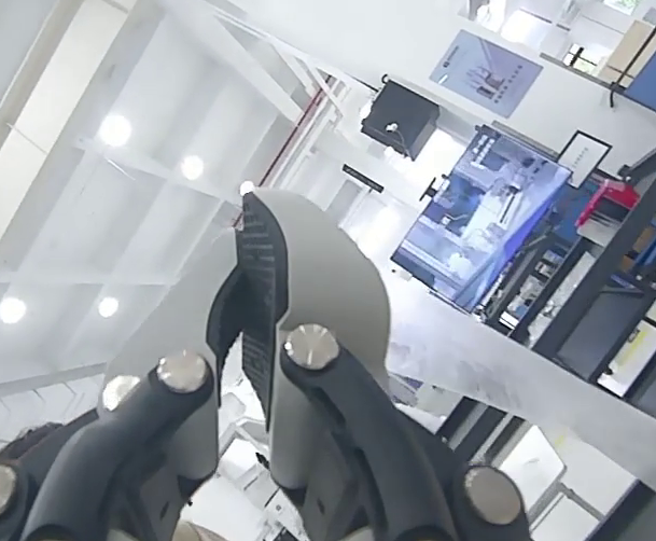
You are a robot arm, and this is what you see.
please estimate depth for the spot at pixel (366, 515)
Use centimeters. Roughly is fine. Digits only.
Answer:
7
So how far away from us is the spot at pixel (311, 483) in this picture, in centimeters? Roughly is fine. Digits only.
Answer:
9
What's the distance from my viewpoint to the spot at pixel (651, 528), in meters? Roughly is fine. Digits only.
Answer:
1.01
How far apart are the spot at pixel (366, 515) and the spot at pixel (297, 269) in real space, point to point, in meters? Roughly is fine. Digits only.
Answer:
0.04
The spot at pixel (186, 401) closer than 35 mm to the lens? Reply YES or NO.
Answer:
NO
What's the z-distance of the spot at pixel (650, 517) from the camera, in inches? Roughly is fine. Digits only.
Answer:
41
